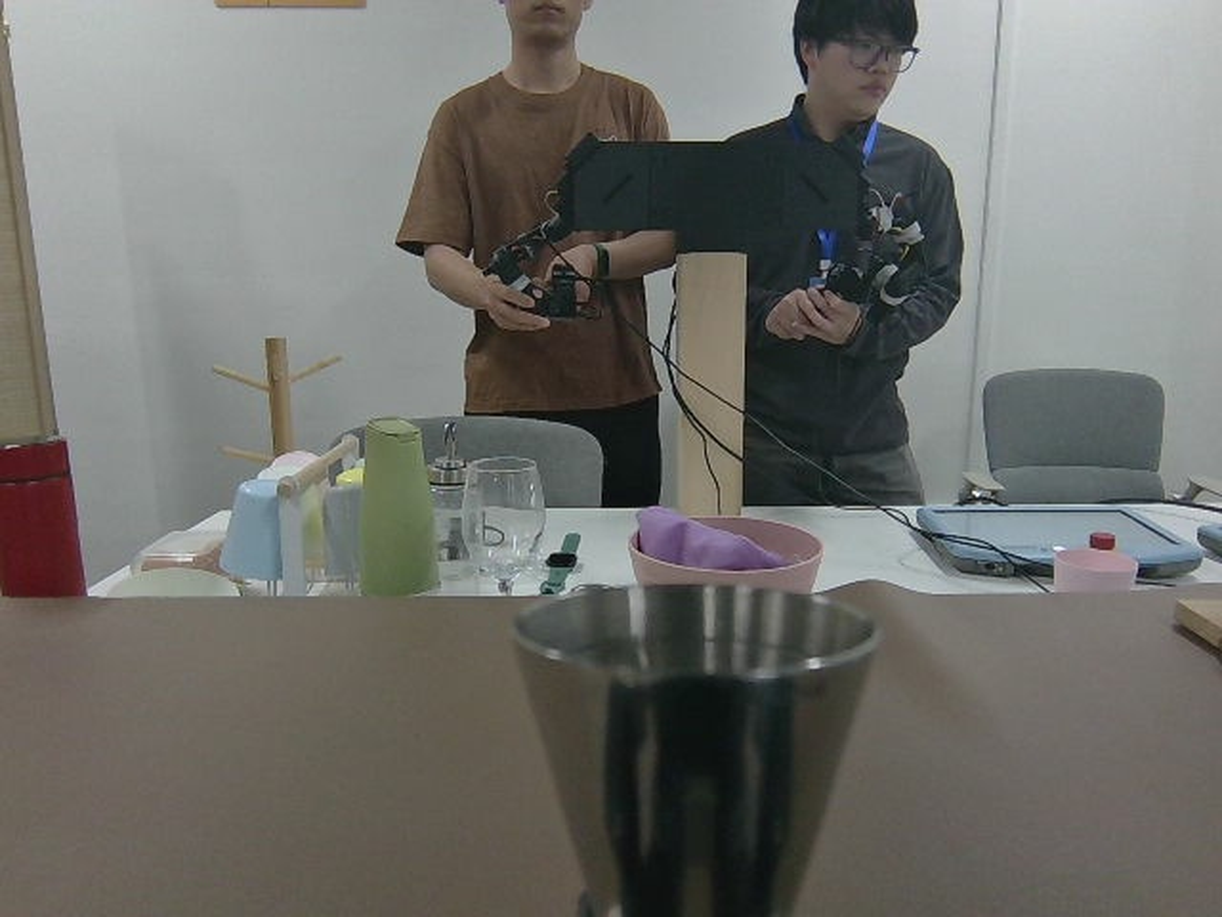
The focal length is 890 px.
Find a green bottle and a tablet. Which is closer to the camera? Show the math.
Green bottle: pixel (396, 505), depth ≈ 76.3 cm
Tablet: pixel (1028, 533), depth ≈ 116.6 cm
Depths: 76.3 < 116.6
Answer: green bottle
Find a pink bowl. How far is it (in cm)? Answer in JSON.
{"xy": [783, 539], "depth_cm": 95.4}
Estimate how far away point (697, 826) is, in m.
0.215
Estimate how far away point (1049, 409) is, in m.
2.243
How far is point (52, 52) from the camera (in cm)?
235.0
